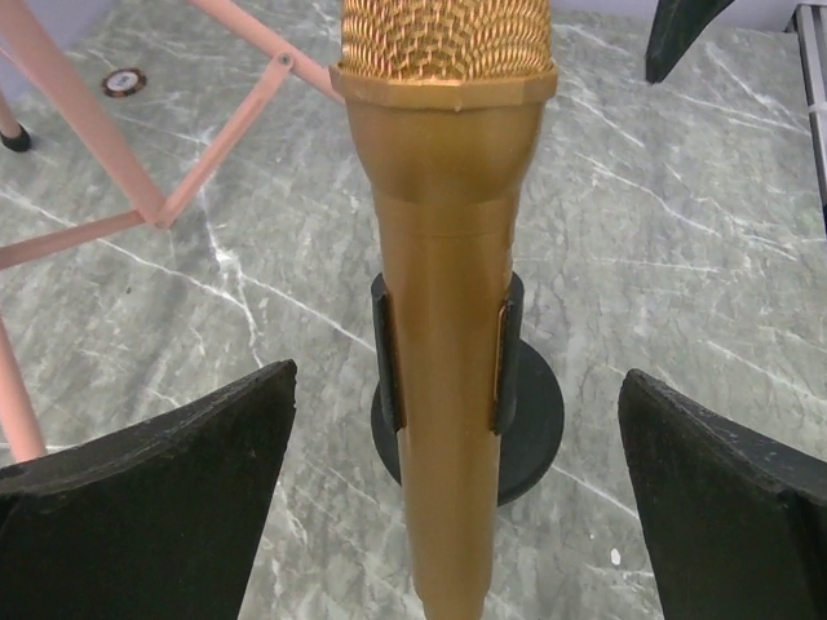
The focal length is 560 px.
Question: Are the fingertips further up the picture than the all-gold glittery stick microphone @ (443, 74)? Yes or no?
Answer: No.

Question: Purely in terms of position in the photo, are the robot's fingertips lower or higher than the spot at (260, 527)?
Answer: Higher.

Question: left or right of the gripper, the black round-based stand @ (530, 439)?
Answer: right

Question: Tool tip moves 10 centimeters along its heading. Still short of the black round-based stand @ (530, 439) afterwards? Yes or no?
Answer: No.

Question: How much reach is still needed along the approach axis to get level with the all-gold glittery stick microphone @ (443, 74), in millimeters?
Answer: 18

